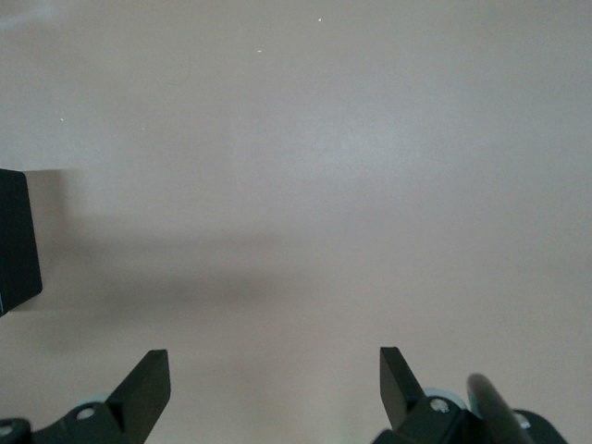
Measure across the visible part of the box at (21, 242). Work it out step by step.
True size ≈ 22.3 cm
Opposite edges: (21, 172), (21, 303)
Size in pixels = 303 - 172 = 131 px
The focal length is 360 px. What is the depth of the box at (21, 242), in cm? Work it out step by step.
Depth = focal length · true size / size in pixels = 360 · 22.3 / 131 = 61.3 cm
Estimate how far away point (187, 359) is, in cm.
66.6
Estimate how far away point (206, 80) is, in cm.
60.9
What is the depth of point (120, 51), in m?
0.605
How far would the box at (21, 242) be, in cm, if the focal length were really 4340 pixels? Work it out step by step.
Depth = focal length · true size / size in pixels = 4340 · 22.3 / 131 = 738.8 cm
